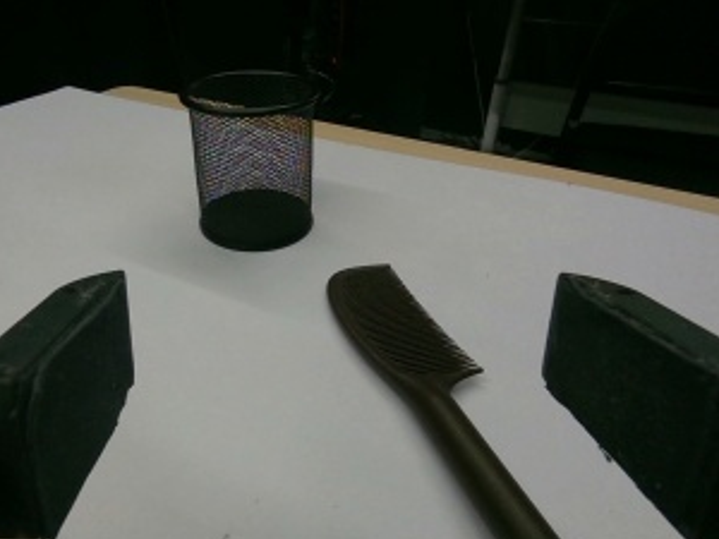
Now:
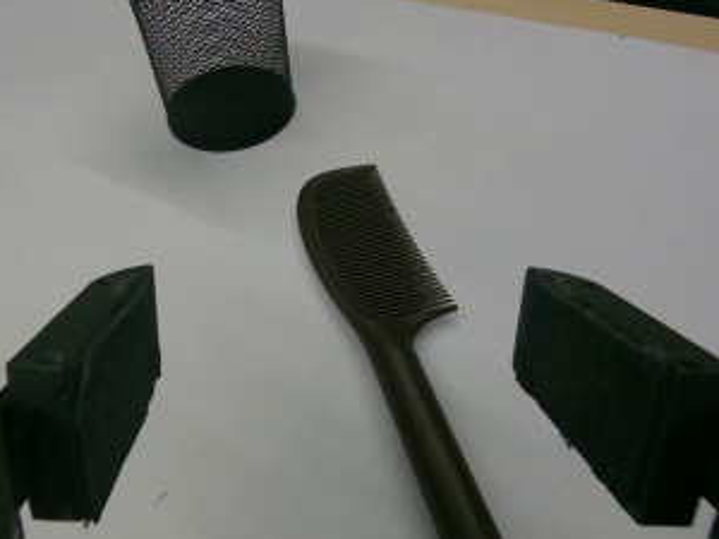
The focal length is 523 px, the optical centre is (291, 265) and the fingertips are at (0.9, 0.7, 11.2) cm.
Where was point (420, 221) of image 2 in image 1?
[436, 308]
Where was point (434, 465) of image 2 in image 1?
[489, 489]
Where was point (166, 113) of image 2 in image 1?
[200, 220]
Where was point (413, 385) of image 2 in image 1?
[458, 425]
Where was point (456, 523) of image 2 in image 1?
[518, 534]
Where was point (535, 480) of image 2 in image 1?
[581, 512]
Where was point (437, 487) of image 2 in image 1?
[494, 507]
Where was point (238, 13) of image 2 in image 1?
[277, 139]
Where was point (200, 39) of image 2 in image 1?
[241, 158]
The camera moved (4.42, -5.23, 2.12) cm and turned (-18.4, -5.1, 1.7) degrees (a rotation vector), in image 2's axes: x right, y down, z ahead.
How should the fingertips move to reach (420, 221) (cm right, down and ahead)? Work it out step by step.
Match in image 1: (436, 308)
Lens distortion: small
Corrected for the turn = (436, 308) rotated by (18.4, 5.1, -1.7) degrees = (491, 131)
Shift in y = 131 - 221 = -90 px
Pixels from centre = 131 - 265 = -134 px
Depth = (focal length · move down - pixels from centre · move ahead) / shift = (523 · (-5.23) - (-134) · 2.12) / (-90) = (-2735.29 - (-284.08)) / (-90) = -2451.21 / (-90) = 27.2 cm
Right of the camera = (x - centre x) · depth / focal length = (420 - 291) · 27.2 / 523 = 6.7 cm
Down from the camera = (y - centre y) · depth / focal length = (221 - 265) · 27.2 / 523 = -2.3 cm
Offset = (right, down, depth) - fingertips = (6.7, -2.3, 27.2) - (0.9, 0.7, 11.2) = (5.8, -3.0, 16.0) cm
Between the fingers? no
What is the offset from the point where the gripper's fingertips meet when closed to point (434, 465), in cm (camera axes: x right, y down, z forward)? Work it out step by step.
Match in image 1: (489, 489)
Lens distortion: small
Corrected for the turn = (489, 489) rotated by (18.4, 5.1, -1.7) degrees = (530, 307)
Shift in y = 307 - 465 = -158 px
Pixels from centre = 307 - 265 = 42 px
Depth = (focal length · move down - pixels from centre · move ahead) / shift = (523 · (-5.23) - 42 · 2.12) / (-158) = (-2735.29 - 89.04) / (-158) = -2824.33 / (-158) = 17.9 cm
Right of the camera = (x - centre x) · depth / focal length = (434 - 291) · 17.9 / 523 = 4.9 cm
Down from the camera = (y - centre y) · depth / focal length = (465 - 265) · 17.9 / 523 = 6.8 cm
Offset = (right, down, depth) - fingertips = (4.9, 6.8, 17.9) - (0.9, 0.7, 11.2) = (4.0, 6.1, 6.7) cm
Between the fingers? no
